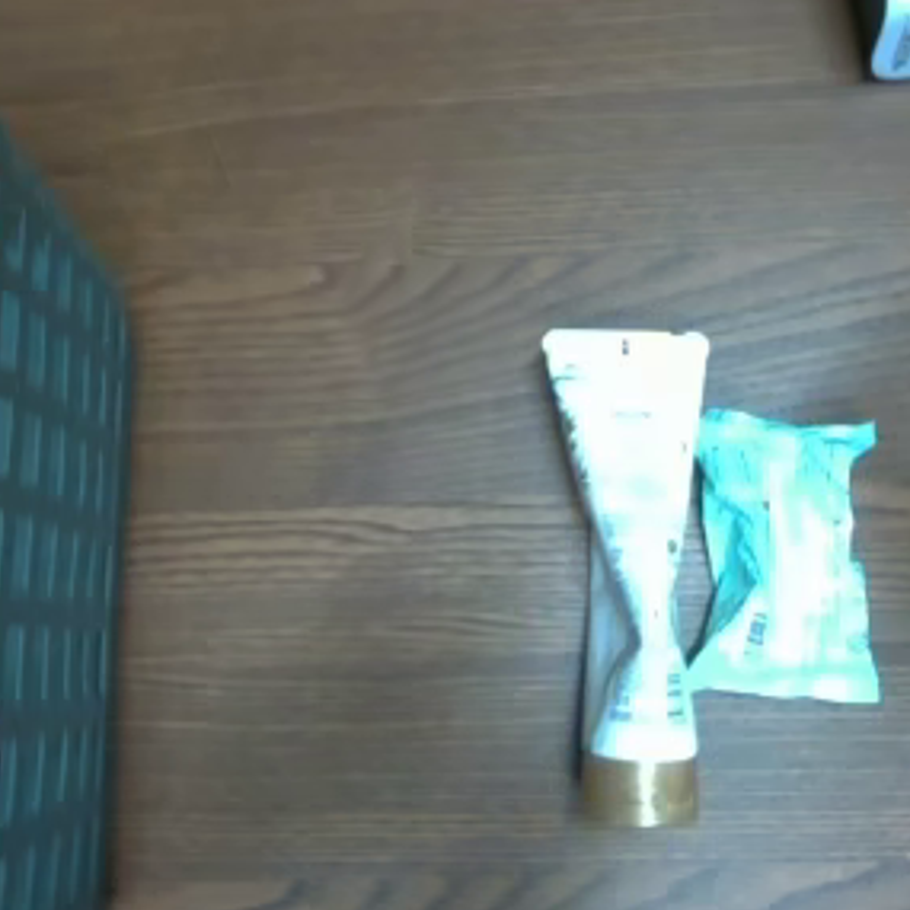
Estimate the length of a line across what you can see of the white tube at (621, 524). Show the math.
Real span: about 20.8 cm
Edges: (614, 821), (626, 333)
Span in pixels = sqrt((626 - 614)^2 + (821 - 333)^2) = 488 px
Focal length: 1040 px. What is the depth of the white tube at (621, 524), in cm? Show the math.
Distance from the camera = focal length * real span / span in pixels = 1040 * 20.8 / 488 = 44.3 cm
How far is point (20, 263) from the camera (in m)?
0.37
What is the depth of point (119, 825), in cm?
46.1
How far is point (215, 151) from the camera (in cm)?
54.8
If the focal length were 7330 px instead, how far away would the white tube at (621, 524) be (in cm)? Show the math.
Distance from the camera = focal length * real span / span in pixels = 7330 * 20.8 / 488 = 312.4 cm
